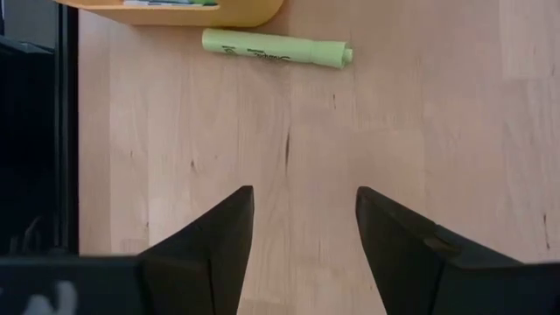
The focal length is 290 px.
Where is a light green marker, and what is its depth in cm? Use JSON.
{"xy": [331, 53], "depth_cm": 20.2}
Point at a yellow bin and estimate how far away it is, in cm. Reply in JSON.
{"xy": [241, 13], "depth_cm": 20.0}
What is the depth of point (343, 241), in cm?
20.9
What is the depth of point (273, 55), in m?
0.218
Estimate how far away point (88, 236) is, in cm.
28.8
